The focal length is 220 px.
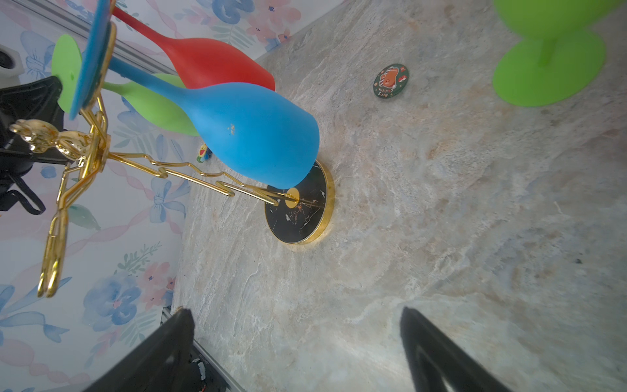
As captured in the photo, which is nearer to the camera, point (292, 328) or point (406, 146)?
point (406, 146)

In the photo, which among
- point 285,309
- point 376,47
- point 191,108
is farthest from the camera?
point 285,309

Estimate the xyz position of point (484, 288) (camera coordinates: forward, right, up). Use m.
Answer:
(0.225, 0.193, -0.089)

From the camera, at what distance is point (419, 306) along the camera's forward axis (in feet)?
0.854

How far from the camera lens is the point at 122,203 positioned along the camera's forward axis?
0.659 meters

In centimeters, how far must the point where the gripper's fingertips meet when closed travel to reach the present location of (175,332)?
4.6

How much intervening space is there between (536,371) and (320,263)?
24.4 cm

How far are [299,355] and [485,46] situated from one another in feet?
1.555

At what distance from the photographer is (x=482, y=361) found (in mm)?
218

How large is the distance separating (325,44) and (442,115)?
271 millimetres

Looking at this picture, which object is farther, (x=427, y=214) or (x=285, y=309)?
(x=285, y=309)

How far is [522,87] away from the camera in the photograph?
0.744 feet

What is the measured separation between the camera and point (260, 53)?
23.71 inches

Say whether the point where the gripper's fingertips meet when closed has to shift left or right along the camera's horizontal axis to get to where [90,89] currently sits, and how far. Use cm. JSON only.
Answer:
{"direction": "left", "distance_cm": 10.4}

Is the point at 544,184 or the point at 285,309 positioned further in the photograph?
the point at 285,309

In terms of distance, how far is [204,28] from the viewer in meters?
0.549

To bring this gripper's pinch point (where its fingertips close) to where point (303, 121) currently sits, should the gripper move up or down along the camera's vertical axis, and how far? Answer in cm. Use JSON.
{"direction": "up", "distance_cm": 11.5}

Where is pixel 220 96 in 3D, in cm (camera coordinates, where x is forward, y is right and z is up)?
(16.6, -5.8, 7.1)

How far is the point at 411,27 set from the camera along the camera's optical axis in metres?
0.318

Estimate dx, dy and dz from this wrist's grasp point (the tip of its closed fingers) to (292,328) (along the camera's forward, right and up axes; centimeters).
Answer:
(28.2, -0.5, -16.2)

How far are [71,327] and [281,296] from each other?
2.020 ft

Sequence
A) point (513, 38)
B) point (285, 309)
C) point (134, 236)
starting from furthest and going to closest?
point (134, 236)
point (285, 309)
point (513, 38)

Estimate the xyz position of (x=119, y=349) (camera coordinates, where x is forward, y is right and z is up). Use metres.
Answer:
(0.661, -0.533, -0.435)

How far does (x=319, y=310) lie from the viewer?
0.348 m

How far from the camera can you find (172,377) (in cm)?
8.1

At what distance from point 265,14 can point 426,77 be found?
1.272 ft

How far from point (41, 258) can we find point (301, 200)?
2.185 ft
